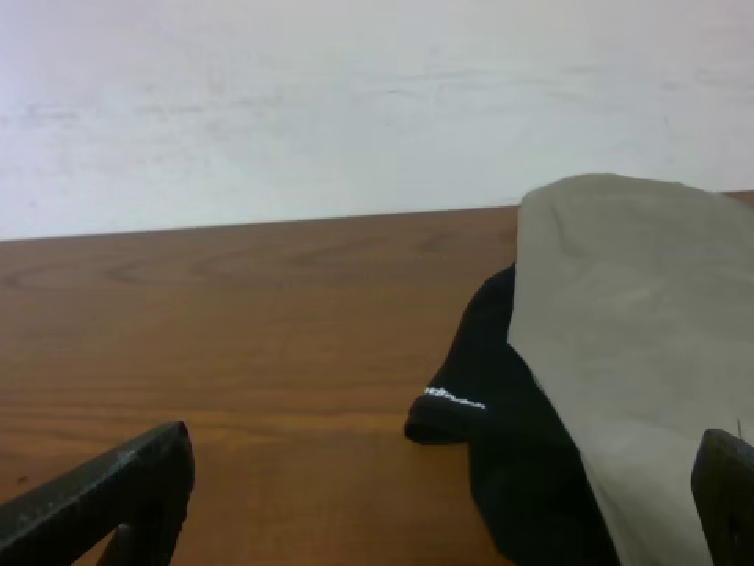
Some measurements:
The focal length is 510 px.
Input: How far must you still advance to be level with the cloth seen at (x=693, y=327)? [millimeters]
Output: Approximately 244 millimeters
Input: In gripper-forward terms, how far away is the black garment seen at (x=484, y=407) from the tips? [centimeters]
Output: Approximately 17.6 centimeters
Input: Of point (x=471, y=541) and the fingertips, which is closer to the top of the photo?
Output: The fingertips
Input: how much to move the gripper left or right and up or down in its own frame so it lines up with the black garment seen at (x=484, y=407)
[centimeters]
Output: 2.4 centimeters to the right / 12.6 centimeters down
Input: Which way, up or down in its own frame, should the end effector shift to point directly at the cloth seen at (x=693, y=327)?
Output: Down
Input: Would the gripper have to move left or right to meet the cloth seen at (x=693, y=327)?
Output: Right
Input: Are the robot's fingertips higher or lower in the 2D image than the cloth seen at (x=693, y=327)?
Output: Lower
